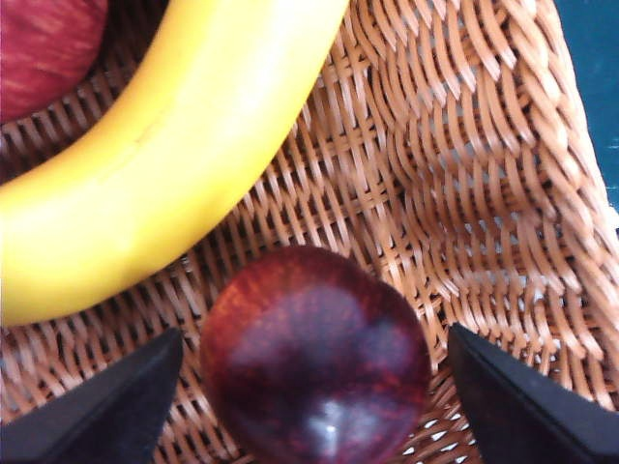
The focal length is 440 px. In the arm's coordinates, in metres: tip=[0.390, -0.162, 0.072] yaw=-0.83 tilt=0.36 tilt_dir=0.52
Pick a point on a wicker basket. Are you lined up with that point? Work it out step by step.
Wicker basket: at (435, 161)
Where the gripper would land: (320, 337)
Offset right in the image ≈ 0.038 m
Offset up in the image ≈ 0.052 m
Image right, in the arm's axes = (cos(yaw), sin(yaw)) = (cos(-0.83), sin(-0.83)) = (0.675, -0.738)
Image up, in the arm's axes = (-sin(yaw), cos(yaw)) = (0.738, 0.675)
Move = offset right × image right + offset up × image up = 0.038 × (0.675, -0.738) + 0.052 × (0.738, 0.675) = (0.064, 0.007) m
Target = tip + move = (0.390, -0.162) + (0.064, 0.007) = (0.454, -0.155) m
Distance to move = √(0.064² + 0.007²) = 0.064 m
Lined up (within 0.02 m)? 0.064 ≥ 0.02, so no
